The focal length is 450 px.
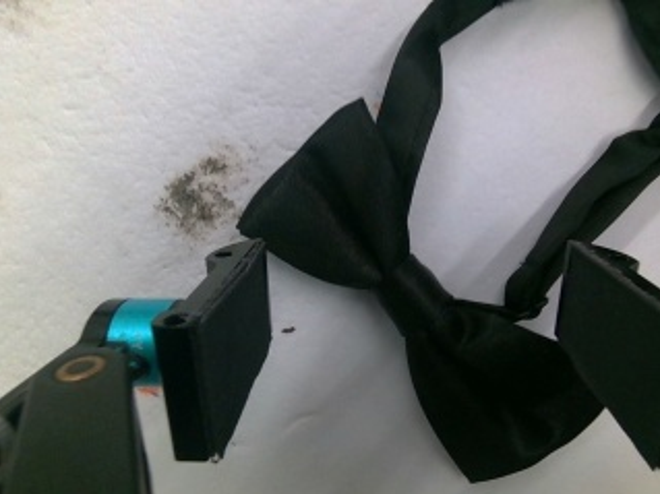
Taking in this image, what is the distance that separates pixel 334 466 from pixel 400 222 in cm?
7.5

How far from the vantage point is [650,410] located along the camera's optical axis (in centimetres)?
6.5

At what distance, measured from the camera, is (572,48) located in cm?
12.2

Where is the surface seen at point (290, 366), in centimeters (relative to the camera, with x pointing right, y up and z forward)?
(-1.1, -3.4, 12.7)

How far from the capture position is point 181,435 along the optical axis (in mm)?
71

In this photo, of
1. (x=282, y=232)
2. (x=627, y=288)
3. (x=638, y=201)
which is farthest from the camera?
(x=638, y=201)

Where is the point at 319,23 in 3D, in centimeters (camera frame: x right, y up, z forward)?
(-0.3, 6.3, 12.7)

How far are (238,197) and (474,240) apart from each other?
2.64 inches

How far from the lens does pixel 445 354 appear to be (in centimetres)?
10.4

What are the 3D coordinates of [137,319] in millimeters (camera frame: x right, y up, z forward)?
(-32, -12, 79)

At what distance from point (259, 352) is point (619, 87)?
0.121 meters

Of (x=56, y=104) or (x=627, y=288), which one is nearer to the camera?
(x=627, y=288)

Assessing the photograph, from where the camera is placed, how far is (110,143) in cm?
13.0

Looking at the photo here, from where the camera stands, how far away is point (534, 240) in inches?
4.84

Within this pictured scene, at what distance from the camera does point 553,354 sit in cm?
9.0

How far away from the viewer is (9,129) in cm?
13.2

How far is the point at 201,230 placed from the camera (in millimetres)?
129

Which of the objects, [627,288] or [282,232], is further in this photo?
[282,232]

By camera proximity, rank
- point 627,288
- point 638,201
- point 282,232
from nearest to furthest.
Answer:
point 627,288 → point 282,232 → point 638,201

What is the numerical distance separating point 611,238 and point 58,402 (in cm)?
13.2

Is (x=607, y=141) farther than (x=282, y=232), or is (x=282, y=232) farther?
(x=607, y=141)

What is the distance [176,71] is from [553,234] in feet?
0.377

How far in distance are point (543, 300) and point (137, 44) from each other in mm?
133
